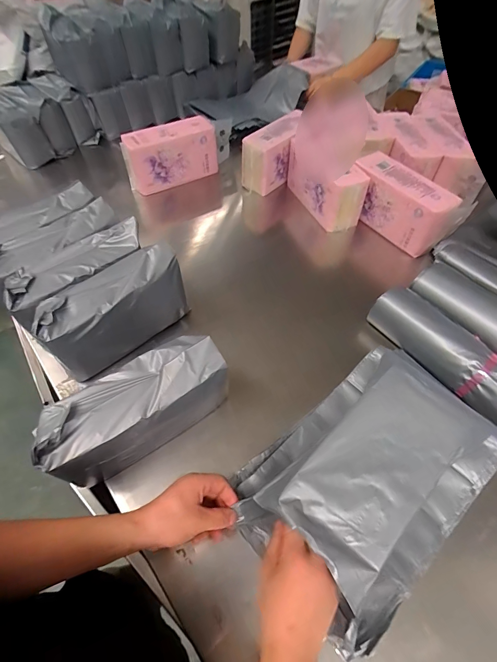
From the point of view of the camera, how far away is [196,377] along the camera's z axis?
0.467 metres

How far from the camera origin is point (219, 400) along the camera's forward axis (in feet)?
1.842

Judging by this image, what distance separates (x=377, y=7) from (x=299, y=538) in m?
1.754

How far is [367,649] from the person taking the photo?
1.248 ft

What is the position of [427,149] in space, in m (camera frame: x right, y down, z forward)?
(0.459, -0.465, 0.860)

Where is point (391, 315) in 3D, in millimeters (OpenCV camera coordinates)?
(268, -30, 630)

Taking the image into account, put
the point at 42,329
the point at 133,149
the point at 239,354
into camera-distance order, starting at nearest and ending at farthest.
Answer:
the point at 42,329, the point at 239,354, the point at 133,149

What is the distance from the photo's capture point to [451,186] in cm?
92.5

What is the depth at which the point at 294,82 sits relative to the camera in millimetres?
1219

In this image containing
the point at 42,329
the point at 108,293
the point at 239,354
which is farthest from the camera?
the point at 239,354

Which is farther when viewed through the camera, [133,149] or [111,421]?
[133,149]

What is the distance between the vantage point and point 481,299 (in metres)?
0.661

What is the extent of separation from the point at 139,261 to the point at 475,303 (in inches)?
25.16

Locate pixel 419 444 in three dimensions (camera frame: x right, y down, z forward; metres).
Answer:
(0.224, 0.149, 0.440)

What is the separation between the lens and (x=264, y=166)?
0.903 m

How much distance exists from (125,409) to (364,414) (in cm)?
32.0

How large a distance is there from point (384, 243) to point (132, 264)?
0.623m

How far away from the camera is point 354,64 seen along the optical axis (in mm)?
1378

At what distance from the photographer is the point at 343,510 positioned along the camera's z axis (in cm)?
39.6

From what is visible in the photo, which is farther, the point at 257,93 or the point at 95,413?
the point at 257,93

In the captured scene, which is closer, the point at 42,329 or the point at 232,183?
the point at 42,329

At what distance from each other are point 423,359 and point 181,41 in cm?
131.6

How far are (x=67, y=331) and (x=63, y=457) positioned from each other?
18.3 cm
